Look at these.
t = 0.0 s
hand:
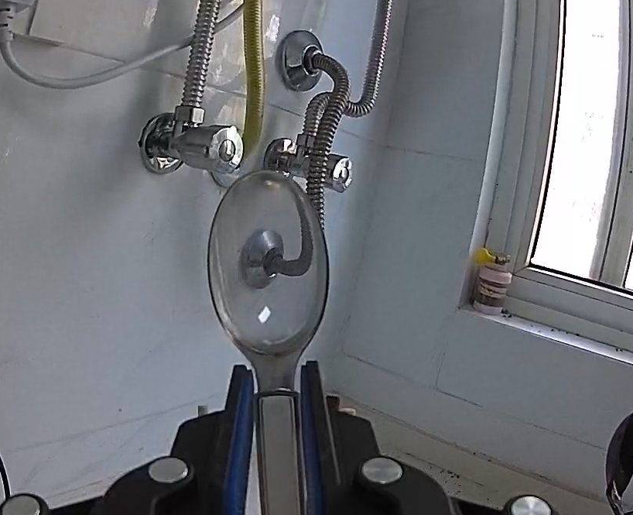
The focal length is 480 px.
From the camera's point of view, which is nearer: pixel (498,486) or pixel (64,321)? pixel (64,321)
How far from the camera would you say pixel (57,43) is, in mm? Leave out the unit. 254
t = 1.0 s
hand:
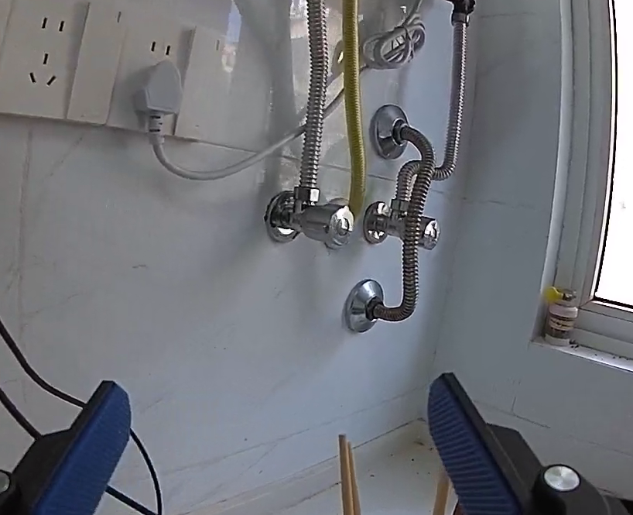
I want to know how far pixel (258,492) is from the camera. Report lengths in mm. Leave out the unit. 494
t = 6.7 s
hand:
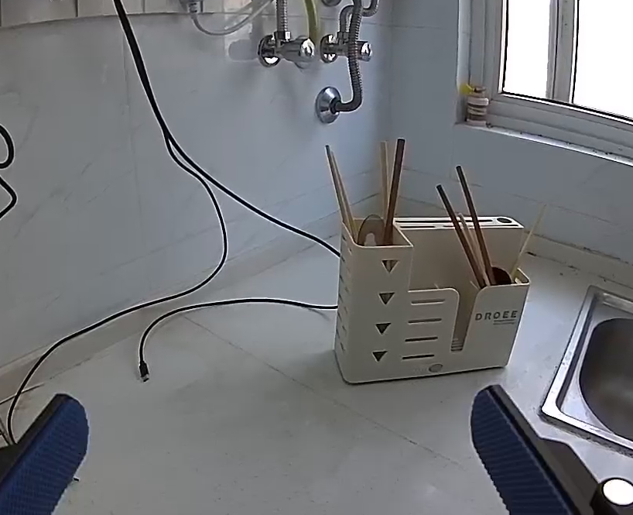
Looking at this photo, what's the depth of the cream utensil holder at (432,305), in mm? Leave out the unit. 488
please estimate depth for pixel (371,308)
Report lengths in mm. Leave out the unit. 480
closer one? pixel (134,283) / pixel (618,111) pixel (134,283)
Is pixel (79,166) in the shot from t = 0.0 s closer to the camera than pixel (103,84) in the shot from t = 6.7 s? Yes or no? Yes.
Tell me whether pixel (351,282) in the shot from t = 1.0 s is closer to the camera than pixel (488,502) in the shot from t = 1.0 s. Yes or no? No.
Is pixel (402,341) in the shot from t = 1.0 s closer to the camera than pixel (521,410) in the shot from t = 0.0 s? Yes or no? No.
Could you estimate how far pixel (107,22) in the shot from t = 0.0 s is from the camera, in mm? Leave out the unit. 279
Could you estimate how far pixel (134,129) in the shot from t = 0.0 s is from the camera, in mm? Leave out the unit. 328
